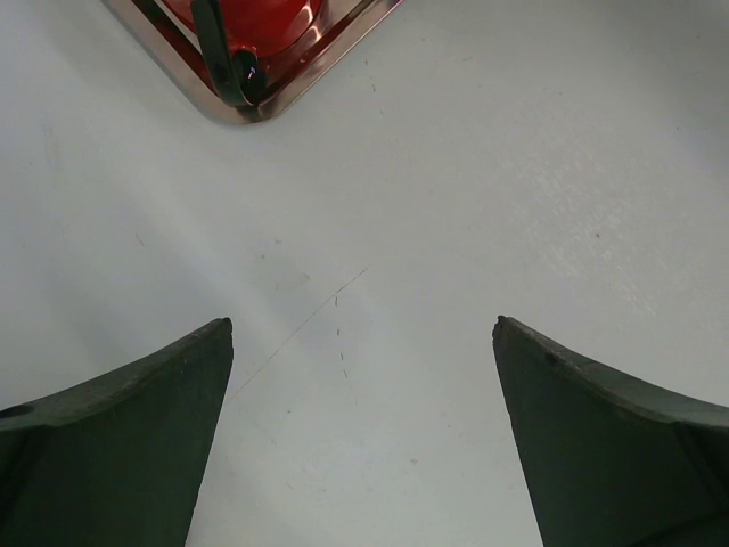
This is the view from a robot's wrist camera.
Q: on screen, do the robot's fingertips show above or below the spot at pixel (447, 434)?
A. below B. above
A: B
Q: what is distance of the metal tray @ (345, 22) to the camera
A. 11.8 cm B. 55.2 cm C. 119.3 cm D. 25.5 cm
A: D
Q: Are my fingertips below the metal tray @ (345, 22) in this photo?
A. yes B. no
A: A
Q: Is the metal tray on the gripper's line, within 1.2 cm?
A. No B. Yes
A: A
